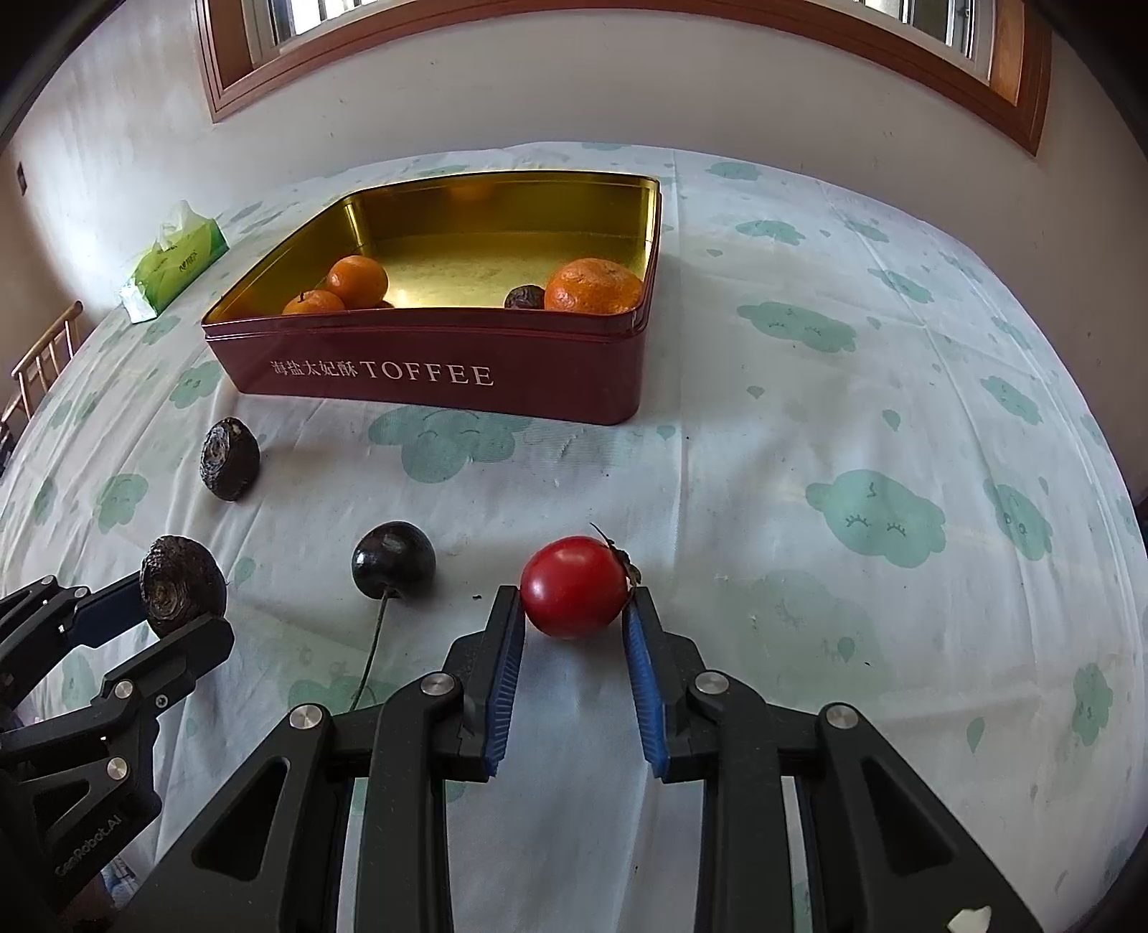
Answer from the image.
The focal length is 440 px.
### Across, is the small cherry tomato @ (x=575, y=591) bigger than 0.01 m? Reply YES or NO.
YES

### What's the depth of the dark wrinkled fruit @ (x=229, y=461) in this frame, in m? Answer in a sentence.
The scene depth at the dark wrinkled fruit @ (x=229, y=461) is 0.151 m.

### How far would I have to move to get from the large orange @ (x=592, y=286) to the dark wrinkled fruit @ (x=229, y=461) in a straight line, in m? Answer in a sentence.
In the real scene, the large orange @ (x=592, y=286) and the dark wrinkled fruit @ (x=229, y=461) are separated by 0.170 m, point to point.

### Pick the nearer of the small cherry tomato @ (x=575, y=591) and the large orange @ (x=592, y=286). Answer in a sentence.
Looking at the small cherry tomato @ (x=575, y=591) and the large orange @ (x=592, y=286), what sits nearer the lens is the small cherry tomato.

